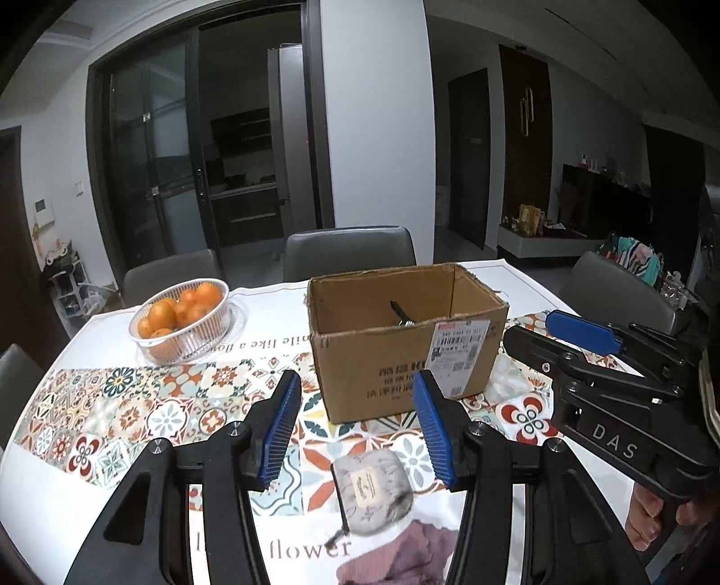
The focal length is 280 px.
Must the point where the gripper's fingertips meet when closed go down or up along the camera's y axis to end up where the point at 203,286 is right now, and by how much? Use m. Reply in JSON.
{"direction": "up", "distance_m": 0.080}

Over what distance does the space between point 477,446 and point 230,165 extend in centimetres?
382.1

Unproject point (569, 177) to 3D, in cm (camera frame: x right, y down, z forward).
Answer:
(221.8, -134.1, 200.8)

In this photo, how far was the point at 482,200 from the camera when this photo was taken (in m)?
2.659

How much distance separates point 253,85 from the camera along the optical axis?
2.369 meters

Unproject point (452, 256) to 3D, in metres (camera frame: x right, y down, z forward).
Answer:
(0.980, -0.513, 2.692)

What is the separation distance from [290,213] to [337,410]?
1.513 m

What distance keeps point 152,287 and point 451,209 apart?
3565 mm

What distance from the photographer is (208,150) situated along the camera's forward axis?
2.751 meters

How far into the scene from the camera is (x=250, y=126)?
2.689m

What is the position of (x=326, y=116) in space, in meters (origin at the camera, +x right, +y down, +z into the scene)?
(-0.154, -0.964, 1.161)

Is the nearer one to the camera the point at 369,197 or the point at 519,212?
the point at 369,197

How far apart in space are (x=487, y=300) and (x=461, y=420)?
0.947 feet

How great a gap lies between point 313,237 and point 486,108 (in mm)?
2683

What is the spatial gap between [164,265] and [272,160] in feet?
9.574

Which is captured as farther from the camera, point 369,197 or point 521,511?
point 369,197

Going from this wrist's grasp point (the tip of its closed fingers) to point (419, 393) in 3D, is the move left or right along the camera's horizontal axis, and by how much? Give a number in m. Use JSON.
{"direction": "right", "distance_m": 0.026}

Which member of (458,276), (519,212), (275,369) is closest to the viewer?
(458,276)

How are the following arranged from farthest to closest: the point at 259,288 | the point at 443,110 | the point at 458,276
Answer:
the point at 443,110, the point at 259,288, the point at 458,276

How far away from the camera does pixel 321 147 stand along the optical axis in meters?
1.247

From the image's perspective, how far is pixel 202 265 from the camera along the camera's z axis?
71.0cm

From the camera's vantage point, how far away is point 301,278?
75.6 centimetres

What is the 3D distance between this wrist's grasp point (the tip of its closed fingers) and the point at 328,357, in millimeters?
153

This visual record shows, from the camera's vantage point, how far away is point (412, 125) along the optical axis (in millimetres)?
1231

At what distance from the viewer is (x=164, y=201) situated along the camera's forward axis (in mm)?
1307

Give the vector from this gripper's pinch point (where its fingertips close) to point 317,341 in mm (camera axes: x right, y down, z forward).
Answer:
(-39, 0, 141)

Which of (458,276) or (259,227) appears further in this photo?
(259,227)
